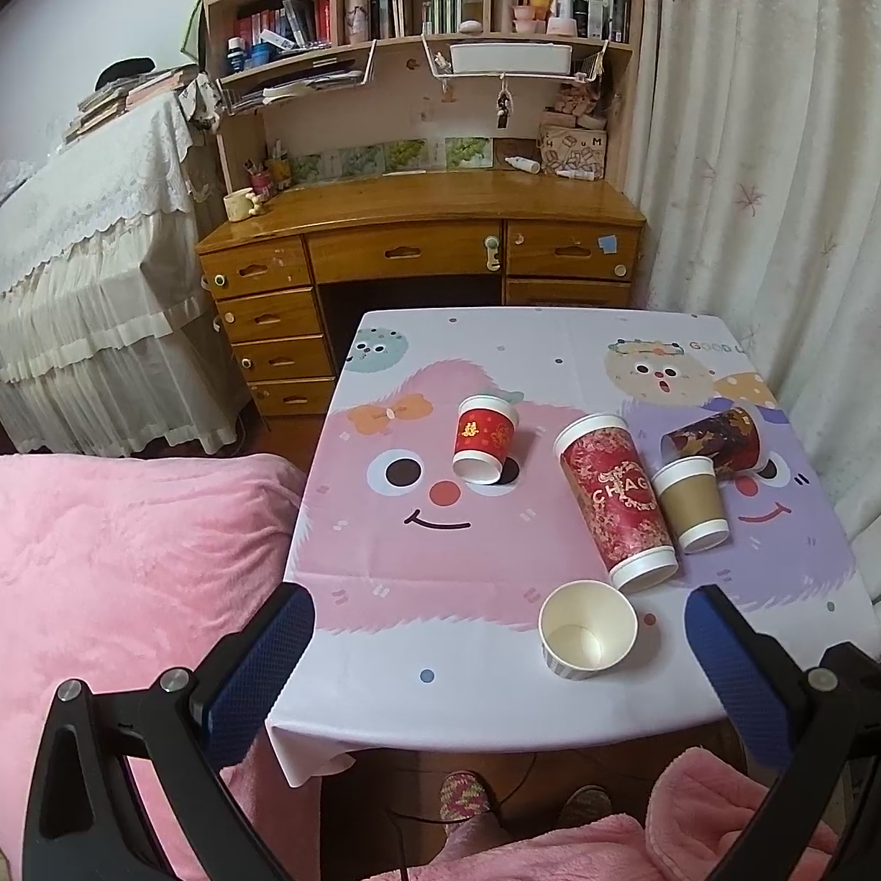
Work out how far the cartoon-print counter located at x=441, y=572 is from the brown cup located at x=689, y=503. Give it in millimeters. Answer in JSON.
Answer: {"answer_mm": 307}
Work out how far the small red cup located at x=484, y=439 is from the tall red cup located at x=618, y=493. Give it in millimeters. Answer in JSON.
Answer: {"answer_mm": 179}
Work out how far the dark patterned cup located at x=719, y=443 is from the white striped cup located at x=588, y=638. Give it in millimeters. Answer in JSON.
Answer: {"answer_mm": 308}
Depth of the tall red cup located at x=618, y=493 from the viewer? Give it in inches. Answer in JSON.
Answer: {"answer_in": 18.8}
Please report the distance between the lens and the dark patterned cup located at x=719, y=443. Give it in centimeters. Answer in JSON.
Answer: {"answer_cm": 54.2}
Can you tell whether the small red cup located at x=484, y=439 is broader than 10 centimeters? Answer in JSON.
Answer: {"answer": false}
